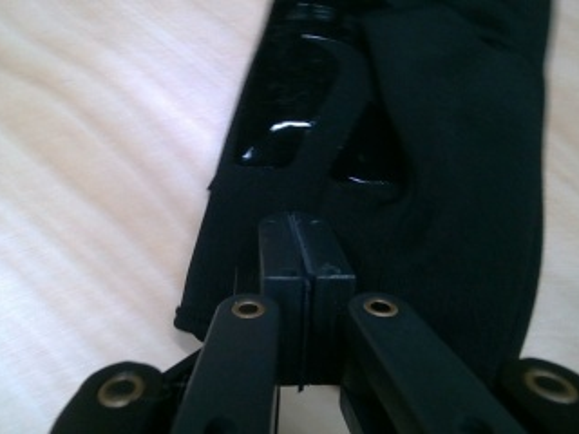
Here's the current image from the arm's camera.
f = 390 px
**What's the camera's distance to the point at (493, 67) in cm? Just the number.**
13.9

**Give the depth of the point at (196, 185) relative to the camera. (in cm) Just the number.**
12.1

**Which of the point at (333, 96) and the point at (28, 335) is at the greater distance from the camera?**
point at (333, 96)

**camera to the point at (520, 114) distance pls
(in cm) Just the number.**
13.0

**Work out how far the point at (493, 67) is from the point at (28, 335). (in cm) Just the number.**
16.7

